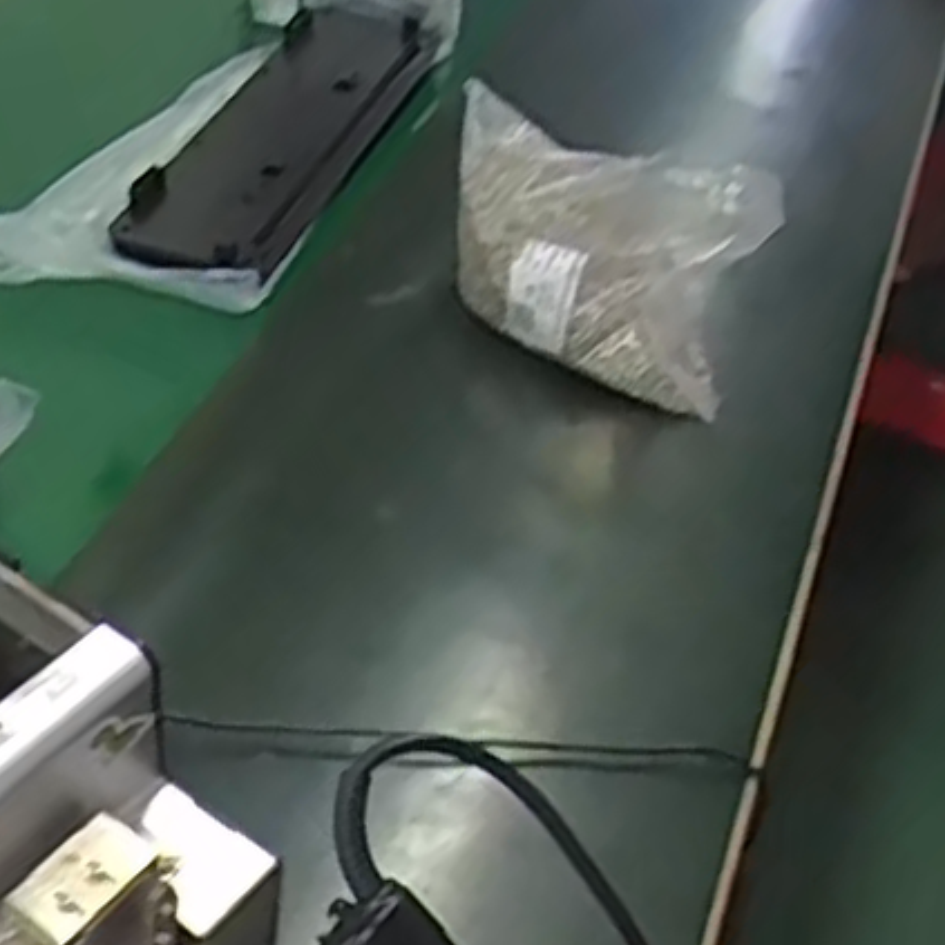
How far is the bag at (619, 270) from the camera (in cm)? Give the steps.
Opposite edges: (462, 120), (783, 222)
Actual size ≈ 19.7 cm
Size in the image = √((783 - 462)² + (222 - 120)²) = 337 px
Focal length ≈ 1400 px
Distance from the camera = focal length × actual size / size in the image = 1400 × 19.7 / 337 = 81.8 cm
